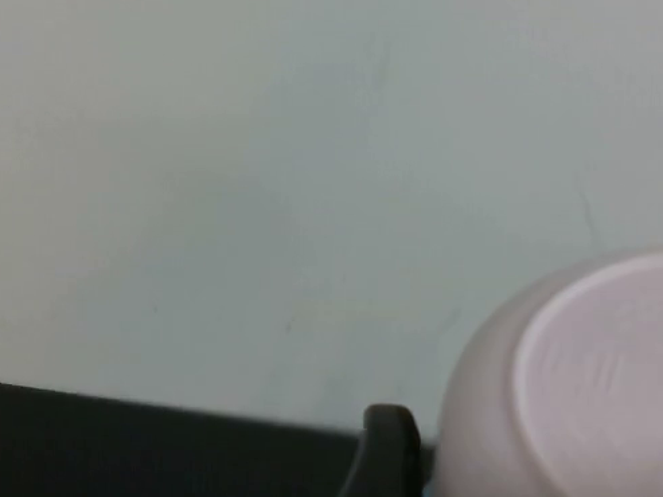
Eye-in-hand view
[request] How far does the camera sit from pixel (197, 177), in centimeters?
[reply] Approx. 64.7 centimeters.
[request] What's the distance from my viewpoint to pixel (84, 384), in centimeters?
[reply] Approx. 72.5 centimeters.
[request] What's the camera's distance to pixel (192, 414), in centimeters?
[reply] Approx. 77.1 centimeters.
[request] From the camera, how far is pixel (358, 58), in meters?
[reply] Approx. 0.612 meters.
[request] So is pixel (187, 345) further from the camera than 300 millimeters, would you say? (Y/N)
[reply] Y.
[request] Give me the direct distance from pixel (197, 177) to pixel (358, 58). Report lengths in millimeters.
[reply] Approx. 156 millimeters.
